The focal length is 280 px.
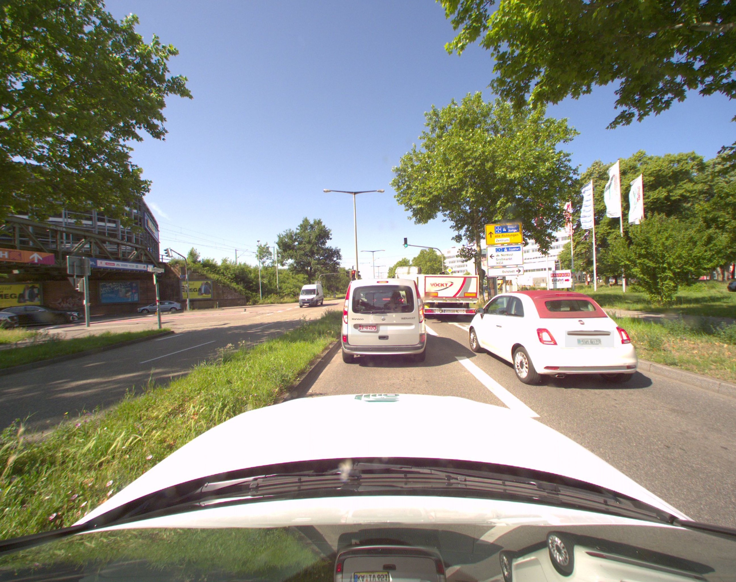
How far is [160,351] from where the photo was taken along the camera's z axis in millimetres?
8720

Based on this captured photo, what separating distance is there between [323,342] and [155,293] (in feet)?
135

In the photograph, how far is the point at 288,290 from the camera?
50.5 metres

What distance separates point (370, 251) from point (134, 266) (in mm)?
39393

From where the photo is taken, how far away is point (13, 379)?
20.5 ft

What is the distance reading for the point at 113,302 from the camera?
113 ft

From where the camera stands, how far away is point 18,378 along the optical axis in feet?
20.6

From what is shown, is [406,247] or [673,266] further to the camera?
[406,247]

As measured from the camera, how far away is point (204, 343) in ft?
31.1

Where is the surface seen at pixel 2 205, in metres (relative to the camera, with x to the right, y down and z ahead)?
(-12.52, -2.79, 9.29)

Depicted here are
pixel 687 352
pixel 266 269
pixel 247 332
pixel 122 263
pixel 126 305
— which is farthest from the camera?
pixel 266 269

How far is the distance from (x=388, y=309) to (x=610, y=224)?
53047 mm

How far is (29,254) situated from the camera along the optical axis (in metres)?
23.5

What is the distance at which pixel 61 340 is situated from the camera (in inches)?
365

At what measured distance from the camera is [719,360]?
15.6 feet

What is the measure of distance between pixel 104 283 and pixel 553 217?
4710 centimetres

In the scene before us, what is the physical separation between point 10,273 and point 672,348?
5069cm

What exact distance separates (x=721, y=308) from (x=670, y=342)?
10361 mm

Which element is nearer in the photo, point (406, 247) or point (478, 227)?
point (478, 227)

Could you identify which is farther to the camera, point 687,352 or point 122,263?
point 122,263

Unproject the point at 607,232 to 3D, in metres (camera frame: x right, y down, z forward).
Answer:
(36.24, -8.76, 42.58)

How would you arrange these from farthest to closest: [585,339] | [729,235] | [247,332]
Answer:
[729,235]
[247,332]
[585,339]

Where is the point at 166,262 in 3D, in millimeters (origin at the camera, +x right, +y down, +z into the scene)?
(-28744, -3656, 38357)
